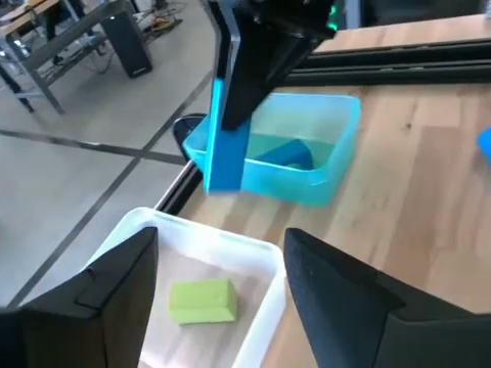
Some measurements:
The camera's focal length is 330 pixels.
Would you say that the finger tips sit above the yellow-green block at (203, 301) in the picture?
Yes.
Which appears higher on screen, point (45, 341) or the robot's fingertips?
The robot's fingertips are higher in the picture.
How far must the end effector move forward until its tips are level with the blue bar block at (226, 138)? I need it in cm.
9.3 centimetres or so.
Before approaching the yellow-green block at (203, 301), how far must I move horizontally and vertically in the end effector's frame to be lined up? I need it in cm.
You'd move 0.5 centimetres left and 14.8 centimetres down.
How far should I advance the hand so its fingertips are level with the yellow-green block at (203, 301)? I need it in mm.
155 millimetres along the approach axis.
